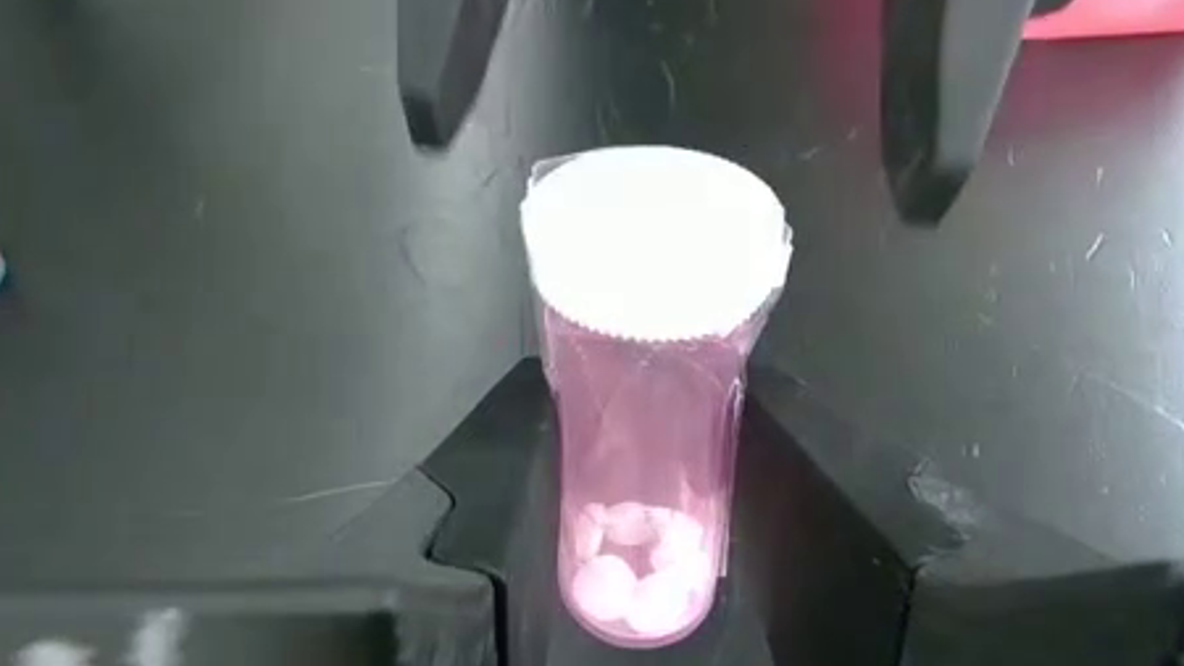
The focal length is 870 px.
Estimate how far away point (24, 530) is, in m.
0.258
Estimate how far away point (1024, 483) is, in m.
0.282
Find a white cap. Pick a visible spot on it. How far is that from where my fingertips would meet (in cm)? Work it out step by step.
Where the fingertips would meet: at (659, 402), depth ≈ 10.9 cm
White cap: at (653, 225), depth ≈ 8.6 cm
Forward = object depth - fingertip depth = 8.6 - 10.9 = -2.3 cm
Right of the fingertips ≈ -0.3 cm
Down from the fingertips ≈ -2.2 cm
Distance = sqrt(forward^2 + right^2 + down^2) = sqrt((-2.3)^2 + (-0.3)^2 + (-2.2)^2) = 3.2 cm
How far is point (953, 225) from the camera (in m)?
0.337
